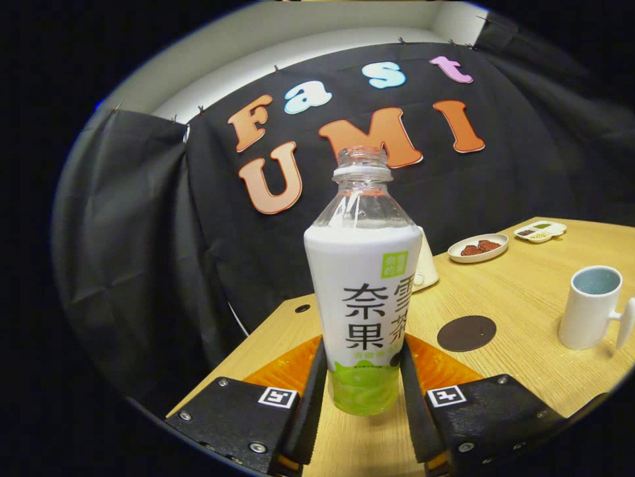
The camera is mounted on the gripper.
Does pixel (401, 120) or pixel (209, 118) sit farther from the camera?
Pixel (209, 118) is the farther one.
Of pixel (239, 330) and pixel (293, 355), which is a longer way from the camera?
Pixel (239, 330), by depth.
What's the distance from my viewpoint to pixel (528, 259)? A rough figure will do.
I'd estimate 11 inches.
In three-dimensional space, how far apart are pixel (239, 330) and pixel (209, 118)? A rough figure will do.
52 inches
I want to know how far pixel (527, 314) is from the camera. A rough figure will do.
Pixel (527, 314) sits about 6 inches away.
